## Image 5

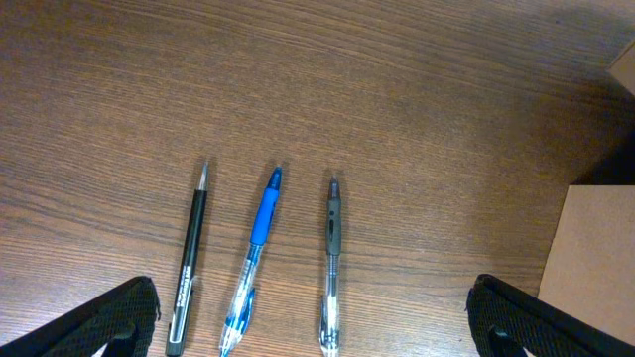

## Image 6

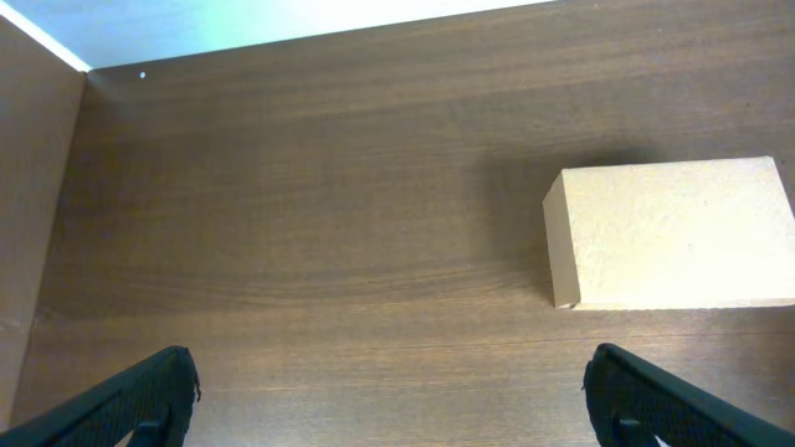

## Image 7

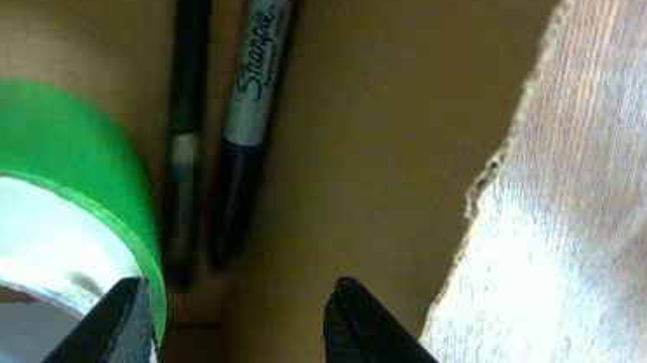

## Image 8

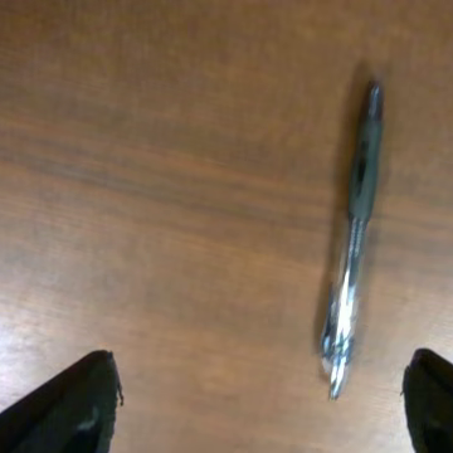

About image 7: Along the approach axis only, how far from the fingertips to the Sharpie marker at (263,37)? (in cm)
8.7 centimeters
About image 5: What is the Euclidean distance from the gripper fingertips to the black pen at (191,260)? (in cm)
15.7 centimeters
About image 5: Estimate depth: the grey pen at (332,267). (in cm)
23.7 centimeters
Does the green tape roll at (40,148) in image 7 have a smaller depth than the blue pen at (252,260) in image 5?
yes
